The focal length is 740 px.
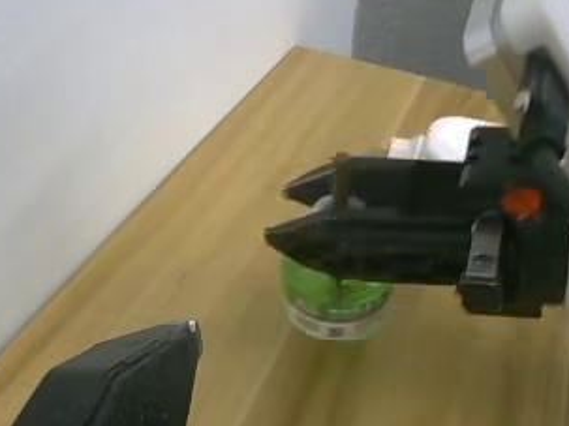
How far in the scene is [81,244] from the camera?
0.36 m

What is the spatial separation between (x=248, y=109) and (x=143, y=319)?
0.591 feet

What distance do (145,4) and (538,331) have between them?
23.3 centimetres

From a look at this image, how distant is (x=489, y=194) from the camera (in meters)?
0.21

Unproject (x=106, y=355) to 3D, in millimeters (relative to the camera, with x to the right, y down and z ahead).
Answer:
(-20, 17, 88)

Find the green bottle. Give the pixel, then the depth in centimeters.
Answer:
(335, 301), 27.8 centimeters

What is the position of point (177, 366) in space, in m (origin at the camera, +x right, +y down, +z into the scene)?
(-0.013, 0.020, 0.096)

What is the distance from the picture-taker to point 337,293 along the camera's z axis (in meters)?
0.28

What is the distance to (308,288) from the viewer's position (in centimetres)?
28.0

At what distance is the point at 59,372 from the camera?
0.08 metres

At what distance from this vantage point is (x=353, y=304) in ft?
0.92

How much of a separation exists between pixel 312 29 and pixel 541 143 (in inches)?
17.56

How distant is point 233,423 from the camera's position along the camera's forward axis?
10.12 inches

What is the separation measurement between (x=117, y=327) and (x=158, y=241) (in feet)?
0.18

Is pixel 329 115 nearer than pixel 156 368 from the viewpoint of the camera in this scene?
No

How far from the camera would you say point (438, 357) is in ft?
0.93

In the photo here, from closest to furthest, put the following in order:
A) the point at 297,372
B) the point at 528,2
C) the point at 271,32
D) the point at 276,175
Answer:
1. the point at 528,2
2. the point at 297,372
3. the point at 276,175
4. the point at 271,32

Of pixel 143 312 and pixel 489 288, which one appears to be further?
pixel 143 312
